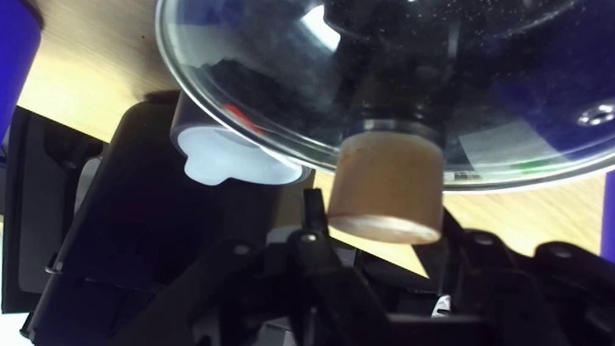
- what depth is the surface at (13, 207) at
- The depth of the surface at (13, 207) is 1000mm.
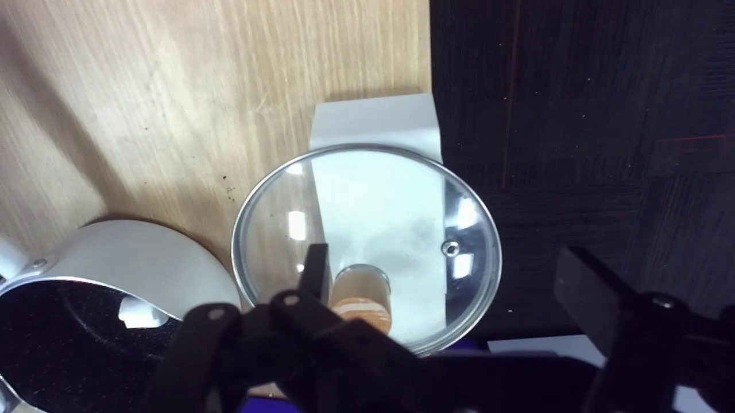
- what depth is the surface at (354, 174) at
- The depth of the surface at (354, 174) is 239mm.
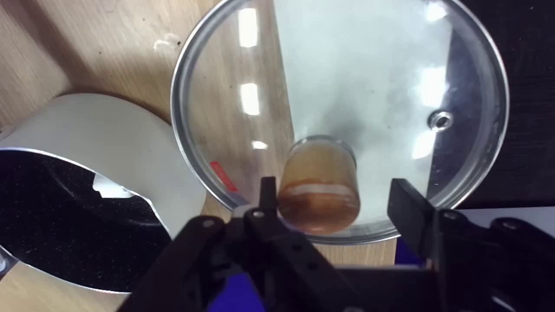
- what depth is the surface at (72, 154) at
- The depth of the surface at (72, 154) is 195mm.
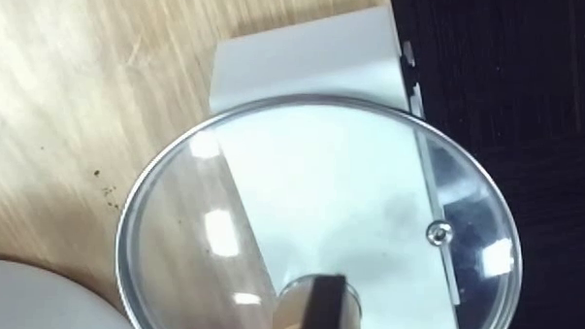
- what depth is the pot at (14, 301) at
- The depth of the pot at (14, 301) is 366mm.
